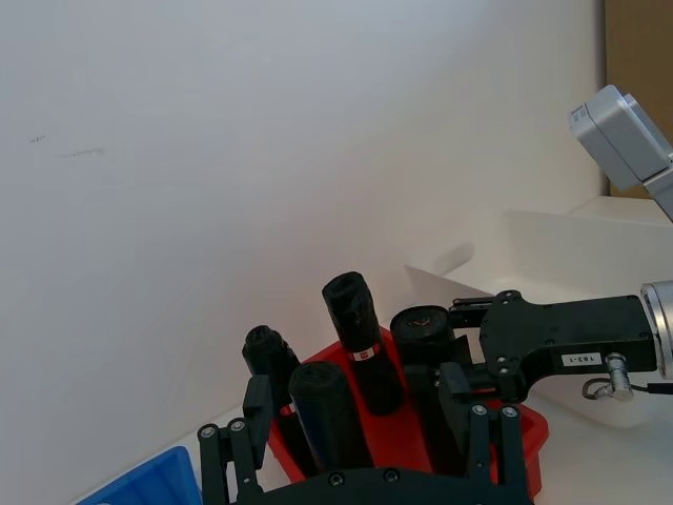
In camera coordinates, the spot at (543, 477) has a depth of 34.5 centimeters.
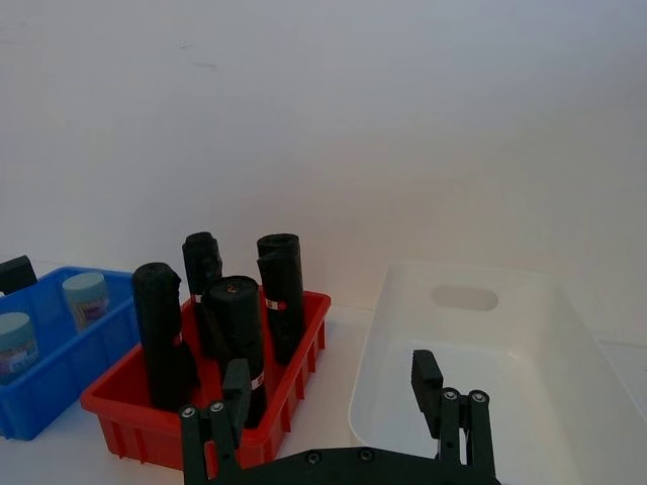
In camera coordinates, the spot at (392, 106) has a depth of 49.7 centimeters.
